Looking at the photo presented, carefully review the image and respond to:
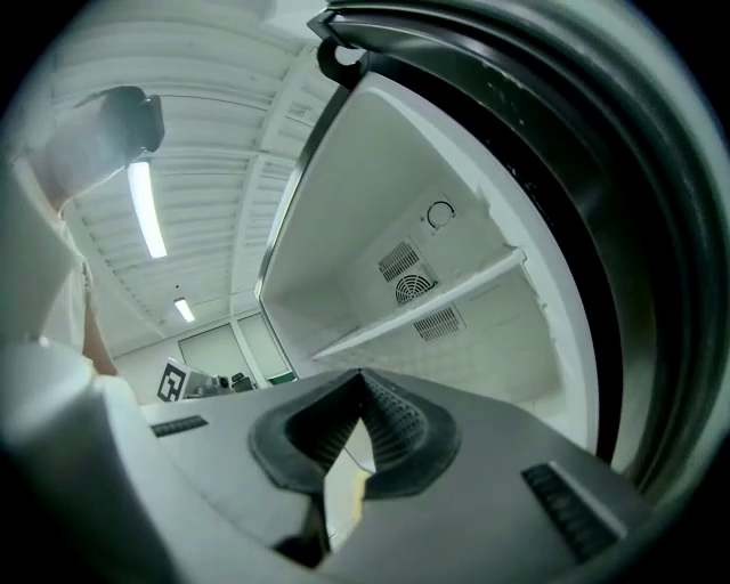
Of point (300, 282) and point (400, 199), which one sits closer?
point (400, 199)

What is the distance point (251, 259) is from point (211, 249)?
85.1 cm

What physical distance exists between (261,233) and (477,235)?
126.10 inches

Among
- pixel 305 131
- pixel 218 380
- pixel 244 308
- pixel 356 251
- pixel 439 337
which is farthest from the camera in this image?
pixel 244 308

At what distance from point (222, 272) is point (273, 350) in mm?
2868

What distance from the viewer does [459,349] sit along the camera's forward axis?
30.4cm

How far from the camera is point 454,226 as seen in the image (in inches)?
10.05

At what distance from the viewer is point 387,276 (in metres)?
0.369

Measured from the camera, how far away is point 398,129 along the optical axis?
127 mm

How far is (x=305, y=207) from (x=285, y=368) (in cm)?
560.4

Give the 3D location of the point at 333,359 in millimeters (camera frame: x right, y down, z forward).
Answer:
(-66, 155, 354)

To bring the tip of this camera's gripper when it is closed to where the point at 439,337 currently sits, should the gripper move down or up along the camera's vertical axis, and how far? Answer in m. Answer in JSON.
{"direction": "down", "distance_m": 0.046}

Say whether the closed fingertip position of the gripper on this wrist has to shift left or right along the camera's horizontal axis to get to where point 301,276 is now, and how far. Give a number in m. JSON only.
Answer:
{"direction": "left", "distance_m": 0.118}

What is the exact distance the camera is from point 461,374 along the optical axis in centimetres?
30.9

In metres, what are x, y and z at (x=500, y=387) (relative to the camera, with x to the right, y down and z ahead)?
(0.262, 0.190, 0.254)

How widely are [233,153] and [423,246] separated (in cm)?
232.7

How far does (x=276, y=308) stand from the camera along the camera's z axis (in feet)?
1.091

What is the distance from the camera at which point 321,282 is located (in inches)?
15.92

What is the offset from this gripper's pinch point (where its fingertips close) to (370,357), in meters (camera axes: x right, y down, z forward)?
(0.022, 0.120, 0.306)

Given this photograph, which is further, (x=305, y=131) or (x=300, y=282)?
(x=305, y=131)

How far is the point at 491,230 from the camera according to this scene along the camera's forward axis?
21.7cm

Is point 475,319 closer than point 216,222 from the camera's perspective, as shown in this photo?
Yes

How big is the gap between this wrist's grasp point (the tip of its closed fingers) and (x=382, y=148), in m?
0.199

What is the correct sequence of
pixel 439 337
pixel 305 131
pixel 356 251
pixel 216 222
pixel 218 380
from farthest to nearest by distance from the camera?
pixel 216 222 > pixel 305 131 > pixel 356 251 > pixel 439 337 > pixel 218 380

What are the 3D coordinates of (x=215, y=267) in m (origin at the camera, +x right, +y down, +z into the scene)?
(-2.709, -0.381, 2.554)

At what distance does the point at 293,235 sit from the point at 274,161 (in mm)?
2370

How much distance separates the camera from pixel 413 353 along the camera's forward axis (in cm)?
37.5
